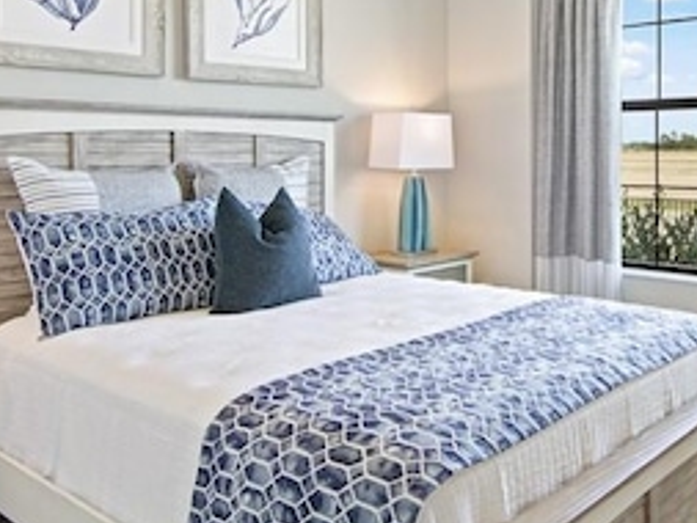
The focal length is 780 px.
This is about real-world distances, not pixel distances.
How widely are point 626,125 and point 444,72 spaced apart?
1.15 m

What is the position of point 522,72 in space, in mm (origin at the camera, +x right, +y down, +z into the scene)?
(974, -1053, 4177)

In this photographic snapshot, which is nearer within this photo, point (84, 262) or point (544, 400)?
point (544, 400)

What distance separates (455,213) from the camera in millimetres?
4652

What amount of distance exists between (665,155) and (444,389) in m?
2.67

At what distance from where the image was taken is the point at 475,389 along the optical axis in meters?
1.84

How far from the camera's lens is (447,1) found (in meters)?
4.53

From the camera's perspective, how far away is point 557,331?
2.32 meters

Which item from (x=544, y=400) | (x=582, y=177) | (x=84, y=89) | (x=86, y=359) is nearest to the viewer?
(x=544, y=400)

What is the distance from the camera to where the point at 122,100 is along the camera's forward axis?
10.9 feet

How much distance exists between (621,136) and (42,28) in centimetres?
272

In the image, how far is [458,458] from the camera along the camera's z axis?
1547 mm

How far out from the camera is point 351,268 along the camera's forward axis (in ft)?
10.9

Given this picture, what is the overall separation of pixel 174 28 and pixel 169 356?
1732 millimetres

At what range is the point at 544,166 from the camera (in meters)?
4.17

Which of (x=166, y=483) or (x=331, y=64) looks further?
(x=331, y=64)

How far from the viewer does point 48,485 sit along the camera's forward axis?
2399mm

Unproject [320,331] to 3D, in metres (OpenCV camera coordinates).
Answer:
(-0.06, 0.20, 2.44)

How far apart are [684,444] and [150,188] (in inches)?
82.7

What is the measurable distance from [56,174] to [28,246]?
0.36 meters

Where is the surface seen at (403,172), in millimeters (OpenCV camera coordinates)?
(323, -499, 4274)

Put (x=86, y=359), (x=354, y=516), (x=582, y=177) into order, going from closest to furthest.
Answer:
(x=354, y=516), (x=86, y=359), (x=582, y=177)

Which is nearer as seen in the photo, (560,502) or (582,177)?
(560,502)
